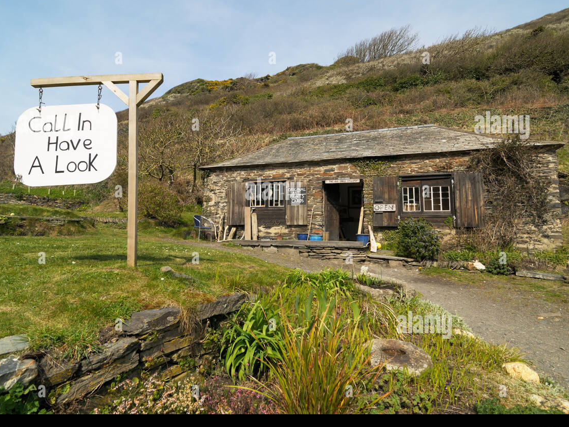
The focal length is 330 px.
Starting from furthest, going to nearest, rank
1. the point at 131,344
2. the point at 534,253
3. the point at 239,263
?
the point at 534,253 > the point at 239,263 > the point at 131,344

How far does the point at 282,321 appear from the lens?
3855mm

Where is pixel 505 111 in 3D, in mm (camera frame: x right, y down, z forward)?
(13498, -6231, 20566)

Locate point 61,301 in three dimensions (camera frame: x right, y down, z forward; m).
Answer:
(-2.46, 0.96, 3.50)

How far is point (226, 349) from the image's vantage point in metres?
4.10

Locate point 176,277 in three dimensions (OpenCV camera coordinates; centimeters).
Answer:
(-159, 93, 471)

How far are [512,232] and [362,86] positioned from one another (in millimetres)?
22253

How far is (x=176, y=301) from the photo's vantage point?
3.93 m

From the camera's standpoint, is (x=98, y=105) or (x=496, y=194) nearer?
(x=98, y=105)

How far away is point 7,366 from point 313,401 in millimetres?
2413

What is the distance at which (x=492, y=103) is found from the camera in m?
22.3

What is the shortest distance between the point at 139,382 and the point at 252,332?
1.25 m

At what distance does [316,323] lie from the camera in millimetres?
3652

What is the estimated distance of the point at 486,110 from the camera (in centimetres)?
2126

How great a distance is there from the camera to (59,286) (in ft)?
12.6

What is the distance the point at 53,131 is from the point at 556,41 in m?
31.2

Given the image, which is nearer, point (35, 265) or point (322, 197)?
point (35, 265)

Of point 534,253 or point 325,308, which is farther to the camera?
point 534,253

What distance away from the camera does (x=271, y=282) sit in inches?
242

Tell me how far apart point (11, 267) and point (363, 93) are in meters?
27.9

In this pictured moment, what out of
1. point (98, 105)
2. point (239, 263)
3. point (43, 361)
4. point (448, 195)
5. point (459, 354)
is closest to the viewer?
point (43, 361)

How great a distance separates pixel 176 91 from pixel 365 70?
102ft

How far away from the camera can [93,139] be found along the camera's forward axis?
4736mm
